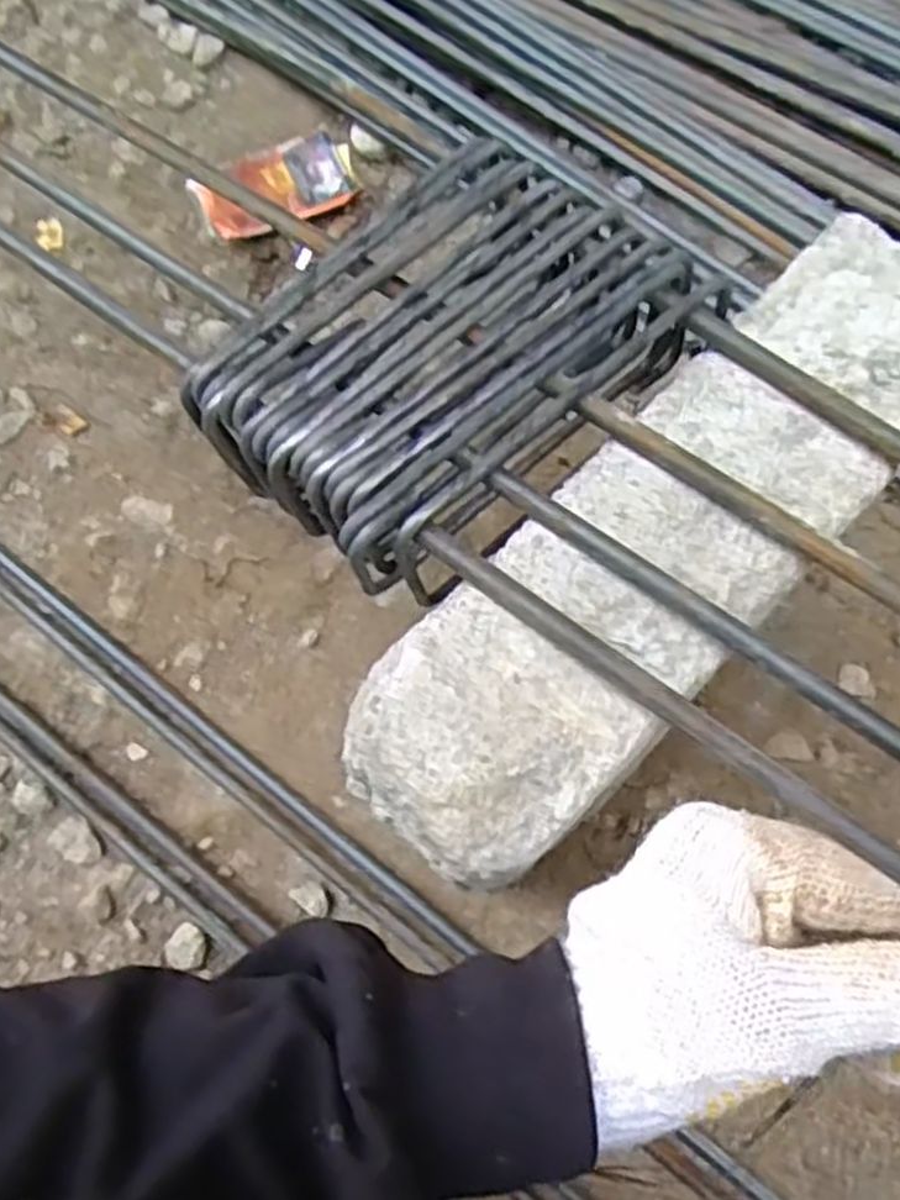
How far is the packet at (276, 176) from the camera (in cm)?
59.8
